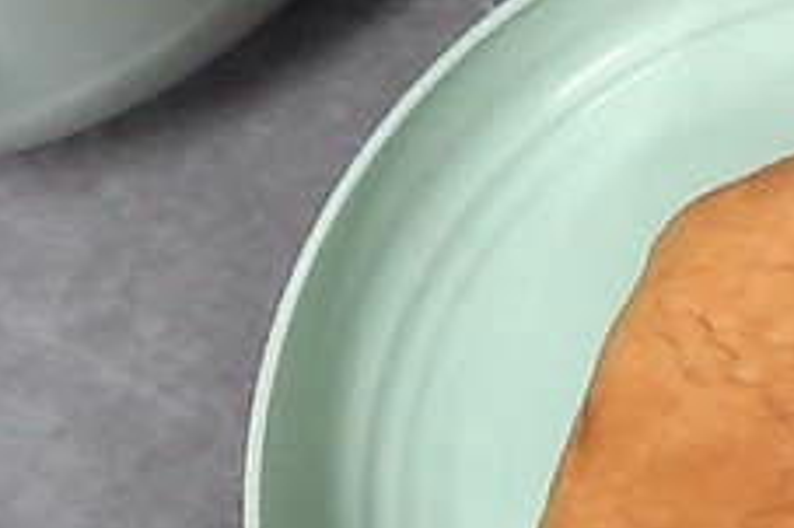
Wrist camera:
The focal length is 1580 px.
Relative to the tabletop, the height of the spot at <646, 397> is 2.2 in.
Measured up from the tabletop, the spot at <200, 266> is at 0.0 in.
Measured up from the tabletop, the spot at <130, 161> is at 0.0 in.
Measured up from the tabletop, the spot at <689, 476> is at 2.2 in.
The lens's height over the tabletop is 10.4 in.
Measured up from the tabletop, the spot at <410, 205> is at 0.7 in.
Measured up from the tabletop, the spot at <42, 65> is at 2.0 in.
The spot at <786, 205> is 2.1 in above the tabletop.
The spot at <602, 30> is 0.7 in above the tabletop.
